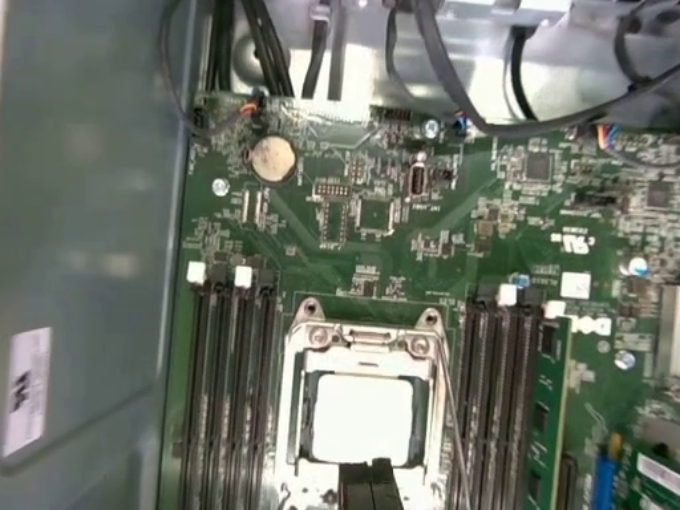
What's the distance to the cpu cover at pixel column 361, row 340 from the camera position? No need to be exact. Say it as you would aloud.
Two hundred thirty-six millimetres
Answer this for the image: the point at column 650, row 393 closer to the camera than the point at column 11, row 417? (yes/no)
No
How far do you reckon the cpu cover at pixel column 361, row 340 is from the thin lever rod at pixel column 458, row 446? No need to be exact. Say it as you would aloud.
Sixty-seven millimetres
